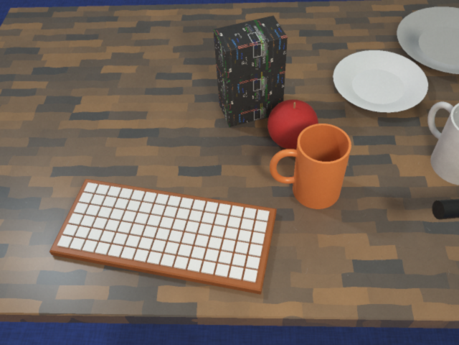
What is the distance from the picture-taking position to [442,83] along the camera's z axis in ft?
2.818

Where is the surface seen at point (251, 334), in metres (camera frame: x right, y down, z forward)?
(0.059, 0.436, 1.285)

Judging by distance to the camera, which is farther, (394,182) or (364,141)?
(364,141)

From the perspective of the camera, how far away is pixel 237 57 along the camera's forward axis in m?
0.705

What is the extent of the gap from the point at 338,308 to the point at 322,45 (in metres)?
0.537

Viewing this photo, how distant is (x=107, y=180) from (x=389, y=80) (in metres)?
0.527

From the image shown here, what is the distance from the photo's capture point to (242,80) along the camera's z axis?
0.741 metres

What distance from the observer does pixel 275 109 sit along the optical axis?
29.40 inches

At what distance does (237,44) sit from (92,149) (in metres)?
0.300

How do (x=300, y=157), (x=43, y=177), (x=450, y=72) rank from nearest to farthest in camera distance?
1. (x=300, y=157)
2. (x=43, y=177)
3. (x=450, y=72)

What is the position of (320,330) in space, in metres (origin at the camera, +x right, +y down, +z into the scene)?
(0.246, 0.424, 1.285)

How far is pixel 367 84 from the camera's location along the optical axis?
0.860 meters

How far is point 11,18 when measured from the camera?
1043 millimetres

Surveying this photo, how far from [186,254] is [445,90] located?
549 mm

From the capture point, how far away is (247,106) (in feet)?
2.593

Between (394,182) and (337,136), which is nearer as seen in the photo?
(337,136)

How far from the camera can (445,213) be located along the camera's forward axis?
529 mm
